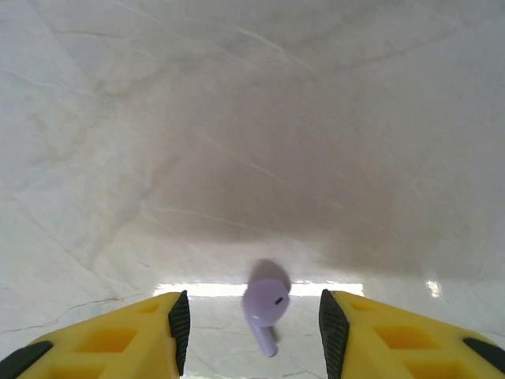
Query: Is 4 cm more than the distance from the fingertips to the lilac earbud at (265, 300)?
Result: Yes.
